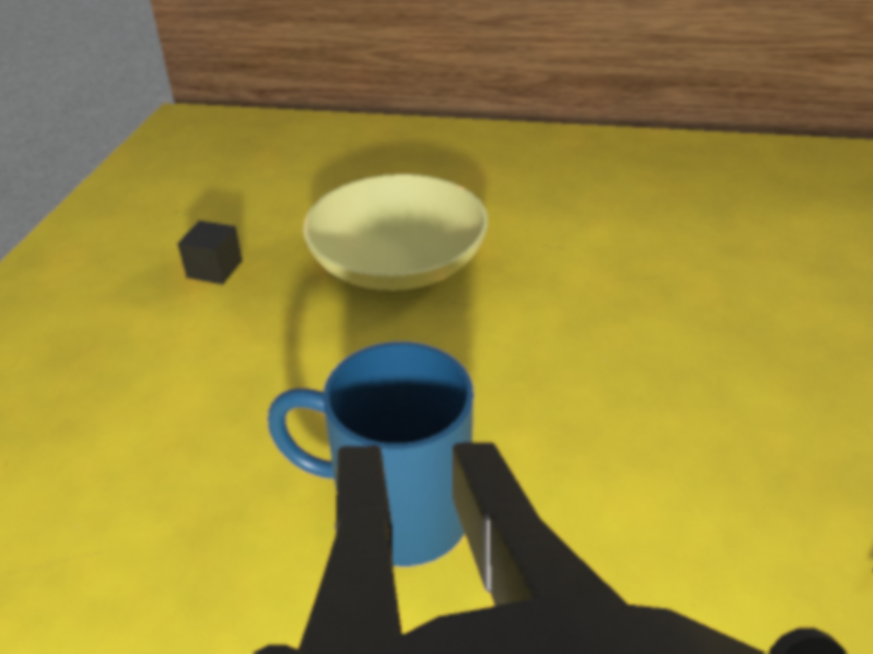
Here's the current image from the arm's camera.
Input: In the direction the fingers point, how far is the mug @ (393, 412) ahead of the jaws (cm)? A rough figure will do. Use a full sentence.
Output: Depth-wise, along the approach, the mug @ (393, 412) lies in front of the fingers by 27 cm.
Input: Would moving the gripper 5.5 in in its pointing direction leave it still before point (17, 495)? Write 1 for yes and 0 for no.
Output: 1
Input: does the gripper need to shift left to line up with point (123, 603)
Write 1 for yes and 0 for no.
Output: 1
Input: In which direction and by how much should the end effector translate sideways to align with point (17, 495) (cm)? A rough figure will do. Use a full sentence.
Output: The lateral offset of point (17, 495) from the gripper fingertips is 20 cm left.
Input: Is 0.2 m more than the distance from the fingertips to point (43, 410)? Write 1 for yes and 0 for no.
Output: 0
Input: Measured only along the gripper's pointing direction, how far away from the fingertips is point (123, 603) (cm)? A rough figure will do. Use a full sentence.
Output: The gripper's remaining advance to be level with point (123, 603) is 23 cm.
